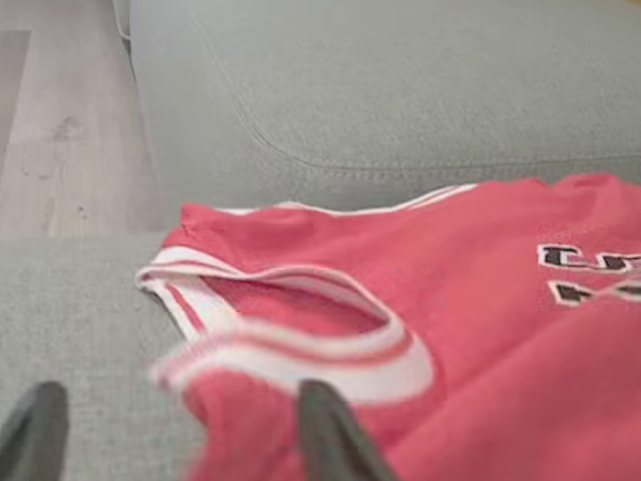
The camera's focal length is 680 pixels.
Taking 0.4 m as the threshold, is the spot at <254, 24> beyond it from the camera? Yes.
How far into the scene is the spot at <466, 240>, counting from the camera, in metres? 0.297
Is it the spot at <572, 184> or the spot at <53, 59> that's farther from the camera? spot at <53, 59>
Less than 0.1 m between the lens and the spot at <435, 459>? No.
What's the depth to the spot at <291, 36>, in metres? 0.657
